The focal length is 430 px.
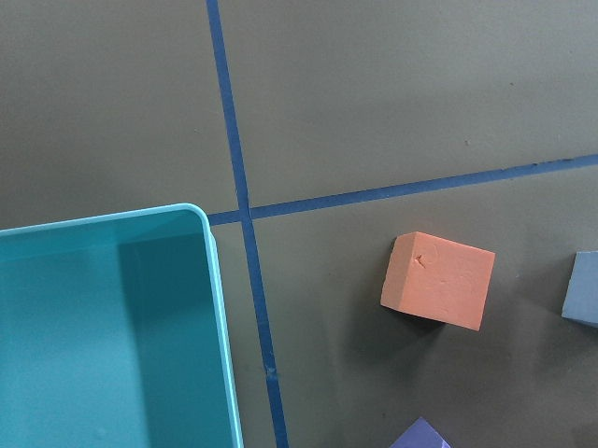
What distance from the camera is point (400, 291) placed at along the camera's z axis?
1.066ft

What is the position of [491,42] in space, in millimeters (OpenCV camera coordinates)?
(179, -171, 403)

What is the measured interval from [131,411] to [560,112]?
460 millimetres

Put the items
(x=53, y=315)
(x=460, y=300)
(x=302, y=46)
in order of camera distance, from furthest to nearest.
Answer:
(x=302, y=46), (x=53, y=315), (x=460, y=300)

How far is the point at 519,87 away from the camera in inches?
15.80

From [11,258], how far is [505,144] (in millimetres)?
435

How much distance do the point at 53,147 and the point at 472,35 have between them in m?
0.386

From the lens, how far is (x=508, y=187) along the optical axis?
393mm

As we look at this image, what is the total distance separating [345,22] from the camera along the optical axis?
394 mm

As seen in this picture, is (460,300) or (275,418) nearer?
(460,300)

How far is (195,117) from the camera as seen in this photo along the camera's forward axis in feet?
1.237

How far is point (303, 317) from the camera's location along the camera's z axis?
371 millimetres

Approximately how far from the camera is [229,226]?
372 mm

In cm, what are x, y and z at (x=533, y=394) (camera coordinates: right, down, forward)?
(20.5, 14.8, 38.0)

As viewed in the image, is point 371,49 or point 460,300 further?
point 371,49

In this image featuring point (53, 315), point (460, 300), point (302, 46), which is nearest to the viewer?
point (460, 300)

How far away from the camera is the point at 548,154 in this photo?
1.307 ft

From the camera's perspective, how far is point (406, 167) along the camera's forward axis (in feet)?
1.272

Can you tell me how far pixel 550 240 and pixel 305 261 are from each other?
0.734ft

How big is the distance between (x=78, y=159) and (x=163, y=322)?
6.13 inches

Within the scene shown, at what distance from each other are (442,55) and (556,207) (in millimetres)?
174

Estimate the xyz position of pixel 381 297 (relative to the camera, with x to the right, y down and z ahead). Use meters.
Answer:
(0.070, 0.061, 0.373)
